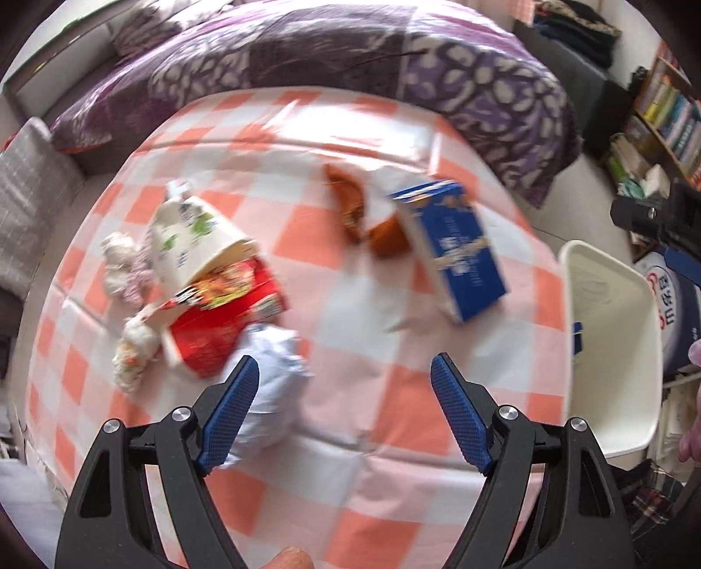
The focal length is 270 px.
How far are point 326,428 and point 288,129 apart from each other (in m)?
0.299

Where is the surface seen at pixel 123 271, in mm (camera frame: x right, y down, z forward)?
(-210, -18, 192)

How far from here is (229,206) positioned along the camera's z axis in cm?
23.6

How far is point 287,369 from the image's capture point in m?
0.132

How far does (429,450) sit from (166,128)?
0.535m

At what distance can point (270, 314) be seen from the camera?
0.166 m

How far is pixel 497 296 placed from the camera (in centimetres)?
17.8

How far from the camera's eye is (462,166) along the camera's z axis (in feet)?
0.838

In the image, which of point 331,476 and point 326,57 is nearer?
point 331,476

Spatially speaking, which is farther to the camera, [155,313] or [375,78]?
[375,78]

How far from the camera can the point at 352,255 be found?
209mm

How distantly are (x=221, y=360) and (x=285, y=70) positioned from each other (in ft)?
1.422

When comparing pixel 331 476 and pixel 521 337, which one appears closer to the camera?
pixel 331 476

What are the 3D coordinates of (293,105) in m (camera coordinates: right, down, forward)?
(-0.069, -0.249, 0.297)

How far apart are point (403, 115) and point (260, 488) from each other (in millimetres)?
413

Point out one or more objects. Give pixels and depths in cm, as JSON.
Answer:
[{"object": "red printed food box", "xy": [218, 319], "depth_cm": 15.2}, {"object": "orange-and-white checked tablecloth", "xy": [350, 481], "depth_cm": 14.7}]

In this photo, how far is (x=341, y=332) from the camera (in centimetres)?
18.6

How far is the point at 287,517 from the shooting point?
5.32 inches
